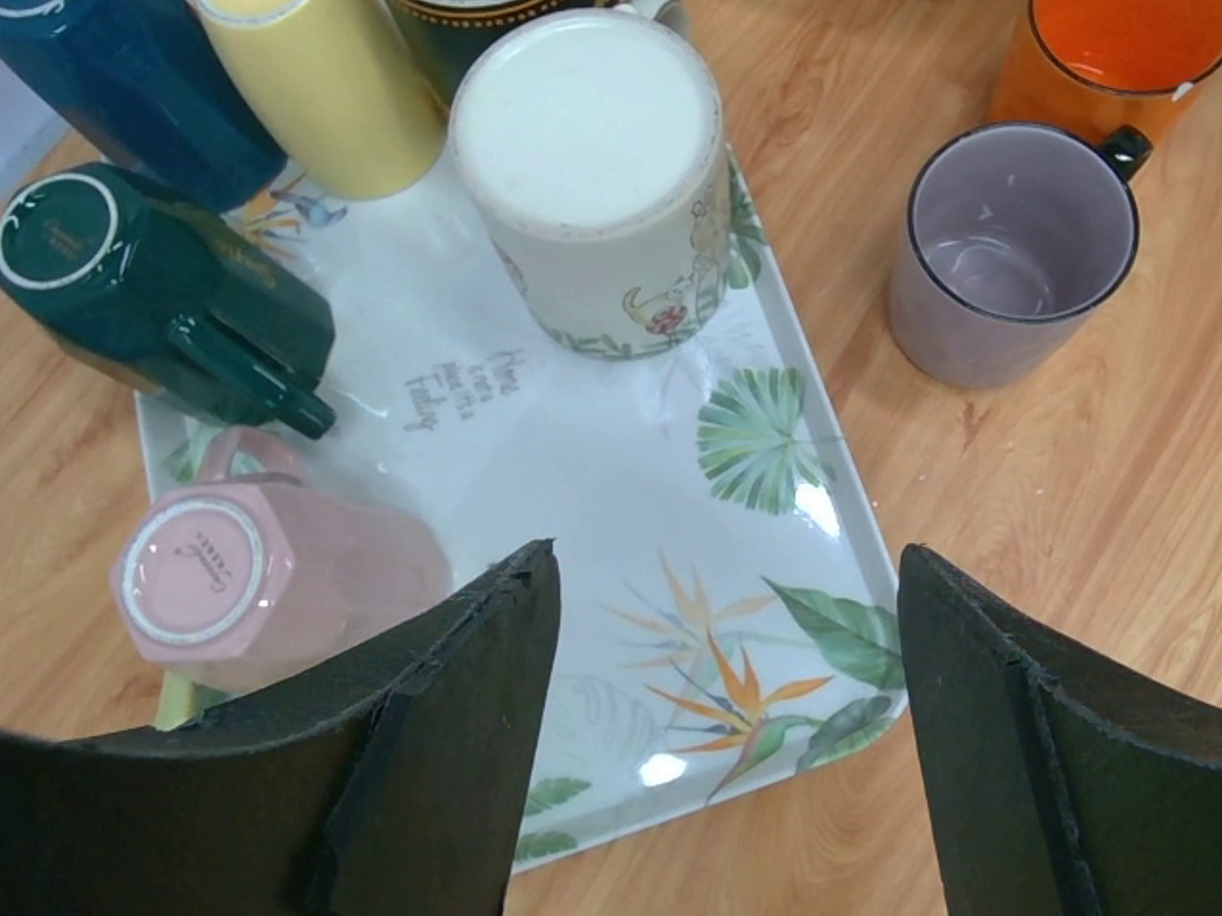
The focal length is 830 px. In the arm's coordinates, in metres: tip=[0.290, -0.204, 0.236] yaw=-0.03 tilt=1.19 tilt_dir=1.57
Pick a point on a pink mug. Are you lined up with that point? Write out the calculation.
Pink mug: at (264, 572)
Where the gripper would land if lowered straight down: (767, 652)
Offset right in the picture ≈ -0.158 m
Offset up in the picture ≈ 0.015 m
Picture right, in the arm's axes = (cos(yaw), sin(yaw)) = (cos(-0.03), sin(-0.03)) = (1.000, -0.030)
Picture up, in the arm's axes = (-sin(yaw), cos(yaw)) = (0.030, 1.000)
Move = offset right * picture right + offset up * picture up = -0.158 * (1.000, -0.030) + 0.015 * (0.030, 1.000) = (-0.158, 0.020) m
Target = tip + move = (0.290, -0.204) + (-0.158, 0.020) = (0.132, -0.184) m
Distance to move = sqrt((-0.158)^2 + 0.020^2) = 0.159 m
Lined up (within 0.02 m)? 0.159 >= 0.02, so no
